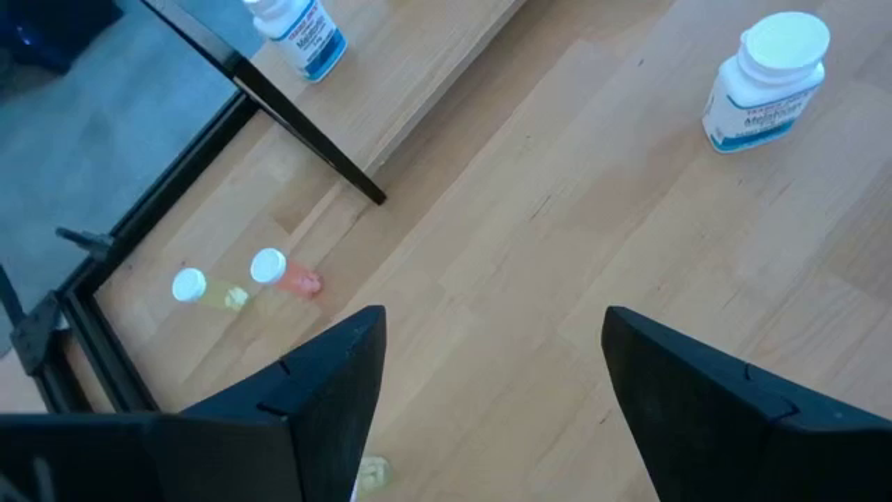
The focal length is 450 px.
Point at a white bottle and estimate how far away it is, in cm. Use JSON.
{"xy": [770, 80], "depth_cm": 25.4}
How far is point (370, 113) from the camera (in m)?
0.371
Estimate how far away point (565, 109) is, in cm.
36.9
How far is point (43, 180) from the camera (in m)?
1.989
